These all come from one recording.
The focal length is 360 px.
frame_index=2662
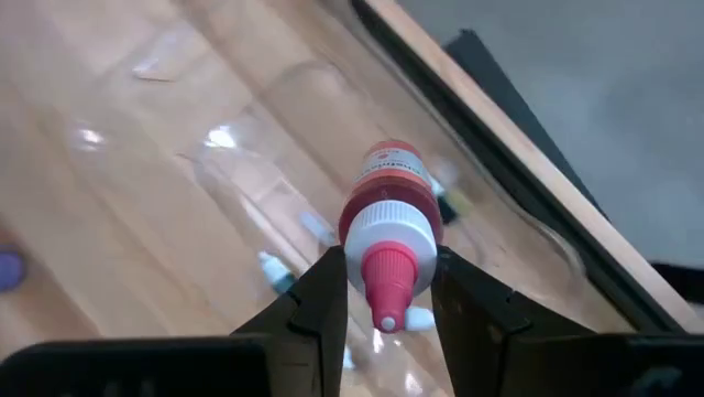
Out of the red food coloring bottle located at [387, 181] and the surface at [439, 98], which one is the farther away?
The surface at [439, 98] is deeper.
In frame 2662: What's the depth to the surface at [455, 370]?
It's roughly 8.2 centimeters from the lens.
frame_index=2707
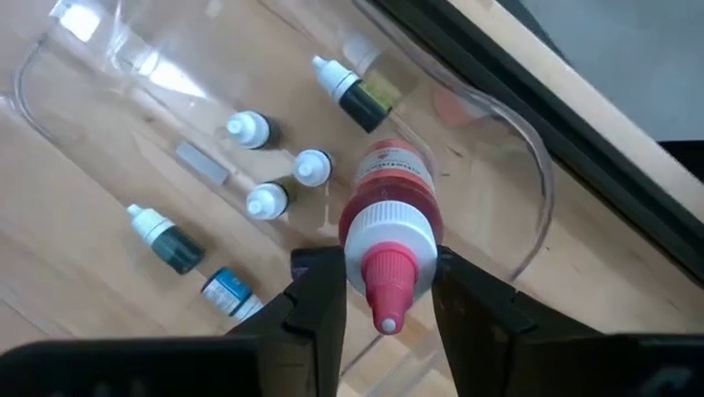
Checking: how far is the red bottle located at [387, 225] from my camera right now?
Somewhere near 10.0 centimeters.
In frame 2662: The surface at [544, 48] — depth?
Depth: 112.0 centimeters.
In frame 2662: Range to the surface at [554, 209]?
I'd say 26.5 centimeters.
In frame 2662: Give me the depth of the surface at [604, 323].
Depth: 26.7 centimeters.
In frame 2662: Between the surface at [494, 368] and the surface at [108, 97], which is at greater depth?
the surface at [108, 97]
